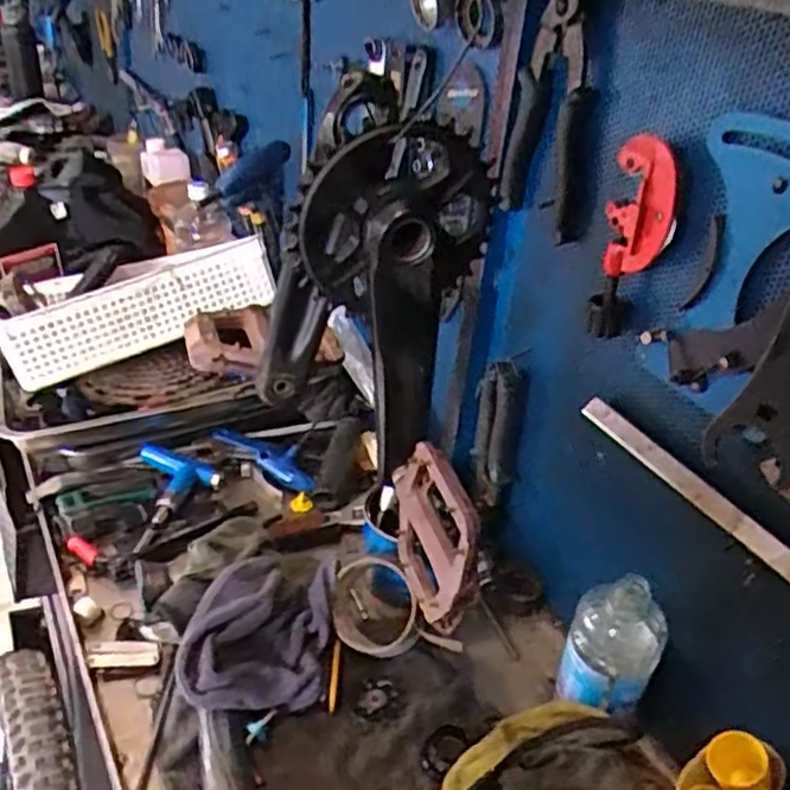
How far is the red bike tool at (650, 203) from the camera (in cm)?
56.1
